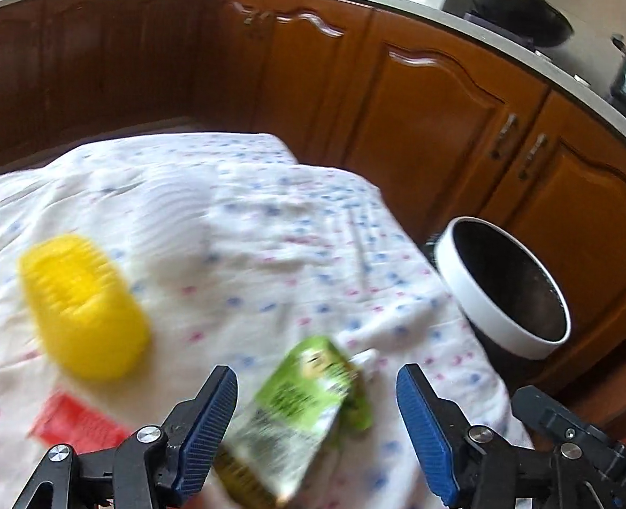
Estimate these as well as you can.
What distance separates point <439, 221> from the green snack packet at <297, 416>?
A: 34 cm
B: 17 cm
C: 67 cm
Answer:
C
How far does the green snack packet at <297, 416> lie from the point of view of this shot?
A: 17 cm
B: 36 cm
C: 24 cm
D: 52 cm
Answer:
A
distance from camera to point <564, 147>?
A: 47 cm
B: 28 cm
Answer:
A
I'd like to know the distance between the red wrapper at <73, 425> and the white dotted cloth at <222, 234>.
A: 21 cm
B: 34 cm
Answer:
A
